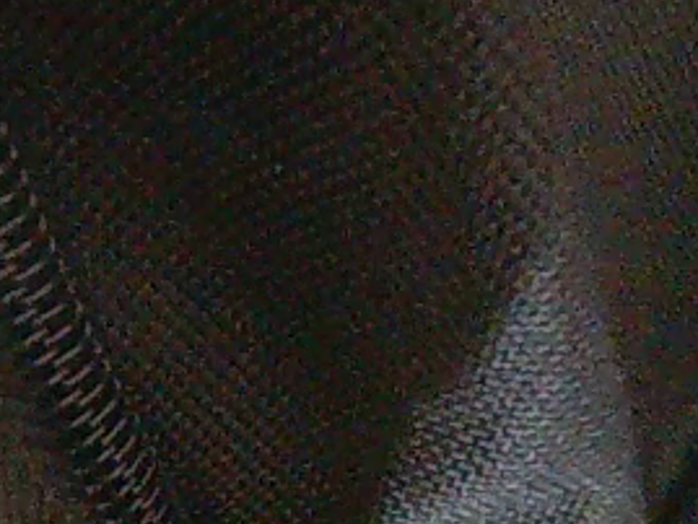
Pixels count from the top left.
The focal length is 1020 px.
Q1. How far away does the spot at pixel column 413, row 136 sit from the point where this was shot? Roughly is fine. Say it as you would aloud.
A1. four inches

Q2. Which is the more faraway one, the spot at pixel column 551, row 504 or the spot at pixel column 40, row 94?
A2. the spot at pixel column 551, row 504

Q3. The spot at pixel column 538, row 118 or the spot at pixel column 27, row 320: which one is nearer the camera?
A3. the spot at pixel column 27, row 320

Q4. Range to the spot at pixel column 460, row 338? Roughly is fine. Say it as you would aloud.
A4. four inches

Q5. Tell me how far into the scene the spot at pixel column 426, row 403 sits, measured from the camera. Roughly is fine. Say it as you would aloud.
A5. four inches

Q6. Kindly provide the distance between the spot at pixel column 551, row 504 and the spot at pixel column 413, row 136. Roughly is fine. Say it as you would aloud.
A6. two inches

